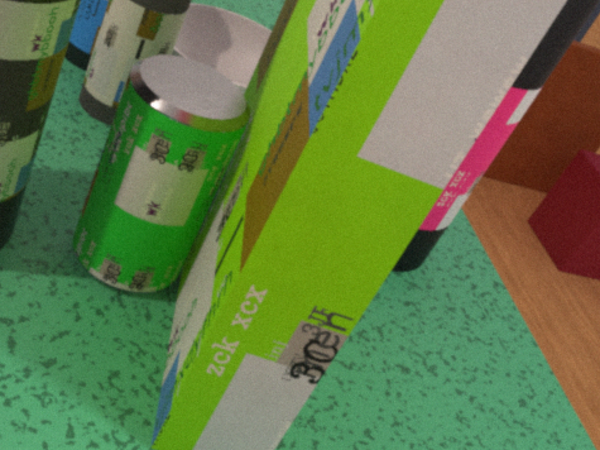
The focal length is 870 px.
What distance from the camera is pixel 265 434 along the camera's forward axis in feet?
1.32

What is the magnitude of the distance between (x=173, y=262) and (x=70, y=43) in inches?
10.15

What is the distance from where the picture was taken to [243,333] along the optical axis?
0.37 m

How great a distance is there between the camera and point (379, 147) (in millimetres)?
315

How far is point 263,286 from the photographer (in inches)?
13.83

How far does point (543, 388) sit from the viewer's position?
58.8cm

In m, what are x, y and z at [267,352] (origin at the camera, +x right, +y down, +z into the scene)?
(-0.014, 0.055, 0.372)

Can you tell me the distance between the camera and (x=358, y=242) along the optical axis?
339 millimetres

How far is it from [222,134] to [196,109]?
0.02 meters

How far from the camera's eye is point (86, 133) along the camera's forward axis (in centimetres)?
59.6

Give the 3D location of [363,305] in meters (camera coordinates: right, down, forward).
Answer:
(0.026, 0.033, 0.357)

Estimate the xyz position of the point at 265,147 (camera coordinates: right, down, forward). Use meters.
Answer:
(-0.015, -0.035, 0.391)

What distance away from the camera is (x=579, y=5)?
51.6 centimetres

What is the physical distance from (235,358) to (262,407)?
1.28 inches

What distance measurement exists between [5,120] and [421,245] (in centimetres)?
31.4

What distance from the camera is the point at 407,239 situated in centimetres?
33.8
